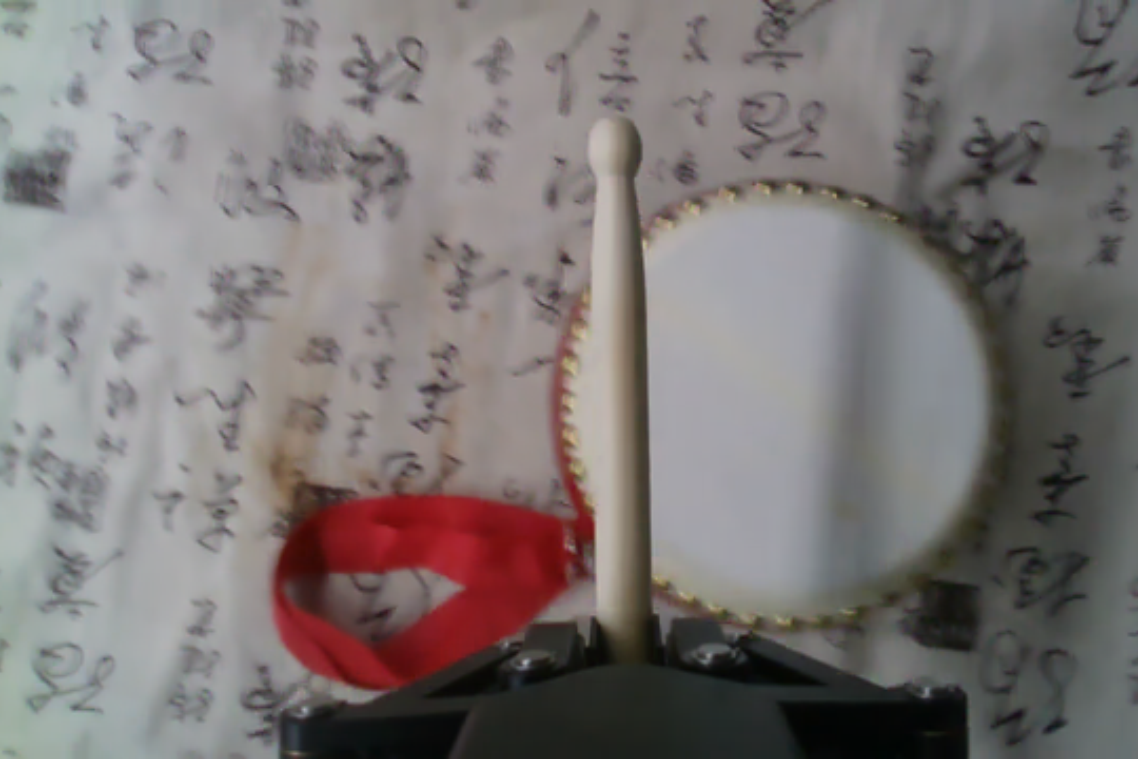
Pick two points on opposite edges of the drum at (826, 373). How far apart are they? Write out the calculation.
Real size: about 15.8 cm
Edges: (822, 189), (832, 623)
Size in the image = sqrt((832 - 822)^2 + (623 - 189)^2) = 434 px
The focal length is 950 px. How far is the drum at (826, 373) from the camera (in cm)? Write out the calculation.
Depth = focal length * real size / size in the image = 950 * 15.8 / 434 = 34.6 cm
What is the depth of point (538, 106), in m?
0.468
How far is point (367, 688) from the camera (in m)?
0.436
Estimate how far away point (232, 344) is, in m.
0.468
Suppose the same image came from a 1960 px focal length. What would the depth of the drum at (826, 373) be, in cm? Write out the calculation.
Depth = focal length * real size / size in the image = 1960 * 15.8 / 434 = 71.4 cm
